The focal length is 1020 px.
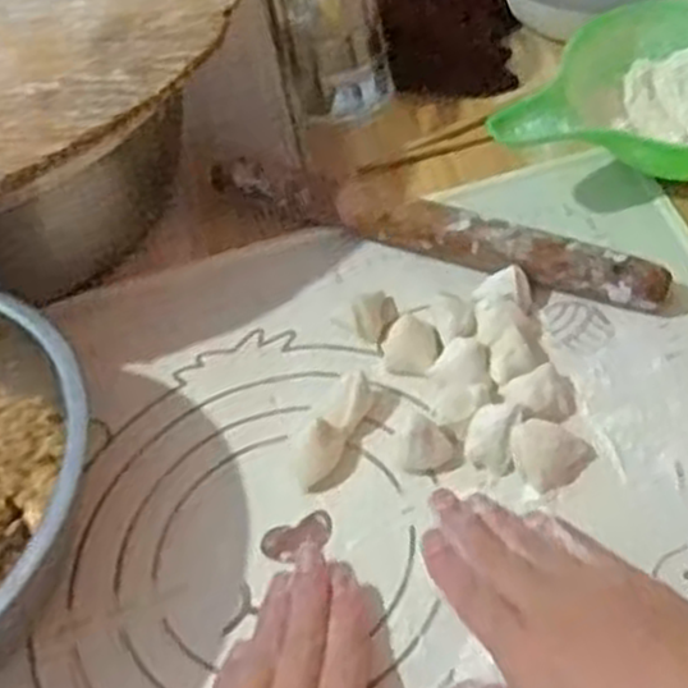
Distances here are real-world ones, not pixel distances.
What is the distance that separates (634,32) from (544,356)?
24.3 centimetres

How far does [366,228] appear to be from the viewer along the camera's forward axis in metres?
0.60

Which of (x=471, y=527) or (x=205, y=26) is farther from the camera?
(x=205, y=26)

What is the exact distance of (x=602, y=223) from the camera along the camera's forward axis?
58.7 cm

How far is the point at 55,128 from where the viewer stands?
20.05 inches

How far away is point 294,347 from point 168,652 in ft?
0.56

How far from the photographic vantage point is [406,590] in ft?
1.54

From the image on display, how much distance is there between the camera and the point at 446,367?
52.6 centimetres

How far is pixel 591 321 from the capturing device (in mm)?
546

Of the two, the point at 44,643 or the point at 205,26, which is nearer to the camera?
the point at 44,643

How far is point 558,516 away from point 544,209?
20.6 cm

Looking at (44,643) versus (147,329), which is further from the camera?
(147,329)

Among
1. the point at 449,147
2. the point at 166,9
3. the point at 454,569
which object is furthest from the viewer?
the point at 449,147

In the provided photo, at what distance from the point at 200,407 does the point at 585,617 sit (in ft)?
0.78

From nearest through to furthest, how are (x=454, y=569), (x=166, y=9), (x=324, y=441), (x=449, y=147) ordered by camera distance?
1. (x=454, y=569)
2. (x=324, y=441)
3. (x=166, y=9)
4. (x=449, y=147)

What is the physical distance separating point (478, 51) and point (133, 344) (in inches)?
12.53

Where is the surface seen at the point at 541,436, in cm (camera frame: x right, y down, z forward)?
(9.5, 4.3, 48.7)

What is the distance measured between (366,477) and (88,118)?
0.23m

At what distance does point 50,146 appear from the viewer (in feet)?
1.66

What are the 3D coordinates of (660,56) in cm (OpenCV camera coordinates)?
(20.7, -18.8, 63.7)

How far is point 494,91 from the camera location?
27.38 inches

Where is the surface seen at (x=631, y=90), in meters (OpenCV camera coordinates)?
(0.188, -0.167, 0.643)

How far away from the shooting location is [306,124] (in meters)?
0.68
